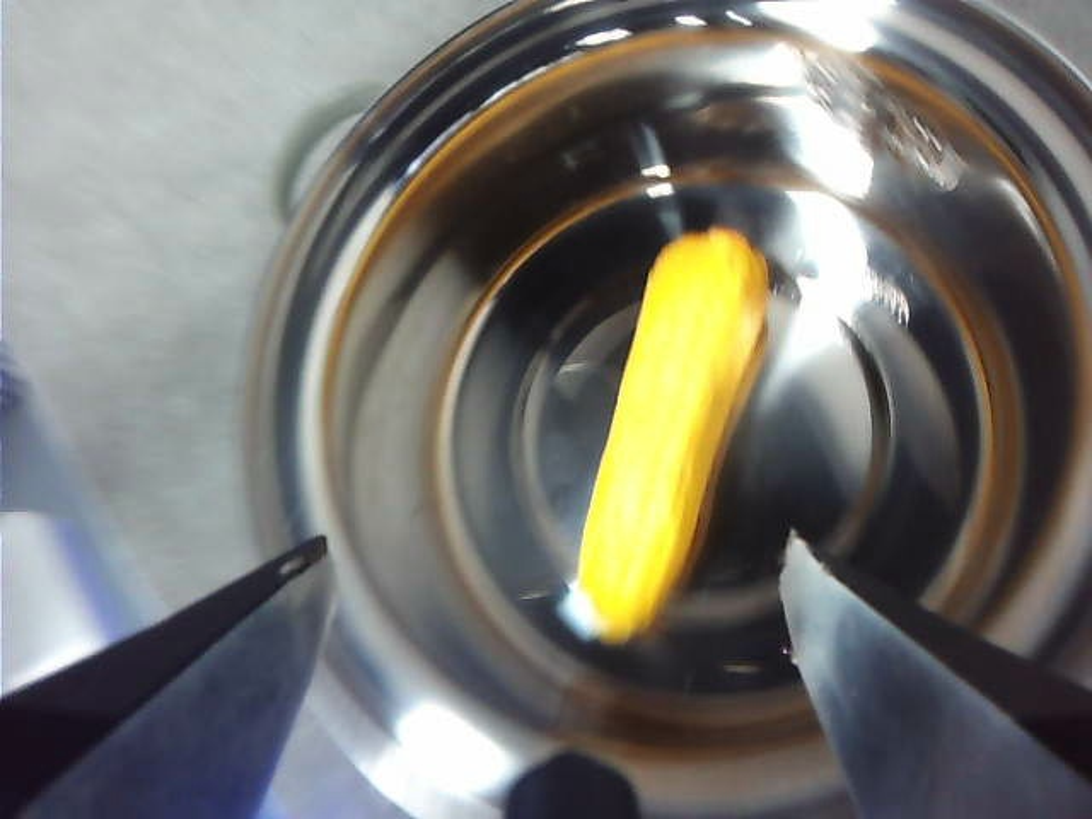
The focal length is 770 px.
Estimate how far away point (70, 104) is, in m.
0.478
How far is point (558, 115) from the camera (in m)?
0.267
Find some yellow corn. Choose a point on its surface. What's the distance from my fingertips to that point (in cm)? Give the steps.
Where the fingertips would meet: at (558, 555), depth ≈ 13.4 cm
Yellow corn: at (676, 427), depth ≈ 23.8 cm
Forward = object depth − fingertip depth = 23.8 − 13.4 = 10.4 cm
Right of the fingertips ≈ 3.6 cm
Down from the fingertips ≈ -2.0 cm
Distance = √(forward² + right² + down²) = √(10.4² + 3.6² + (-2.0)²) = 11.2 cm
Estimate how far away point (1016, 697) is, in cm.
8.3
